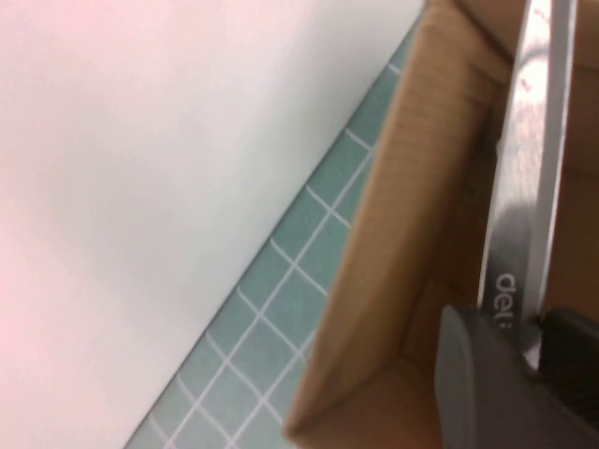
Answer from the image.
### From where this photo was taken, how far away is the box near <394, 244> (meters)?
Approximately 0.260 meters

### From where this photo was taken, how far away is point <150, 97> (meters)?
Approximately 0.262 meters

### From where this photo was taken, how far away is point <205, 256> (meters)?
Approximately 0.383 meters

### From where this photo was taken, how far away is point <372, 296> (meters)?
Approximately 0.261 meters

